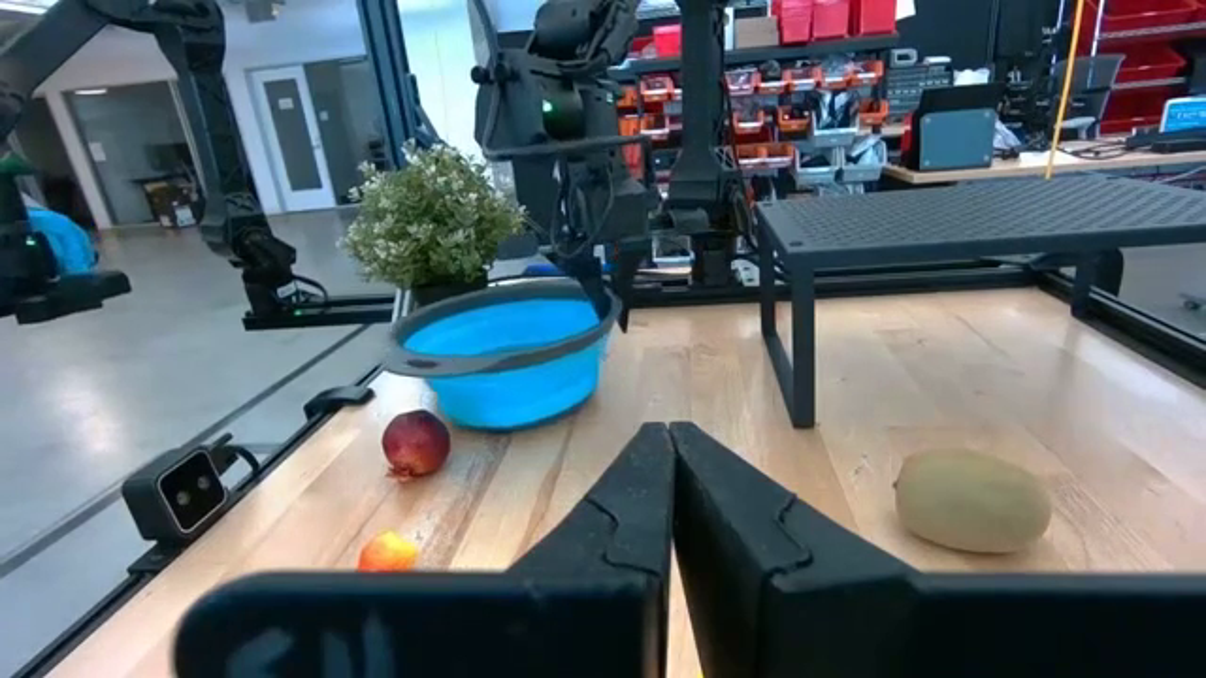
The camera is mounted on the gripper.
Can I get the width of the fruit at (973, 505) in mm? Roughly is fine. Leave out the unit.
49

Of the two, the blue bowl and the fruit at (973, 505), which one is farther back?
blue bowl

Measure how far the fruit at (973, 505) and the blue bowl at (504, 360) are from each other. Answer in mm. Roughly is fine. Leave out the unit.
292

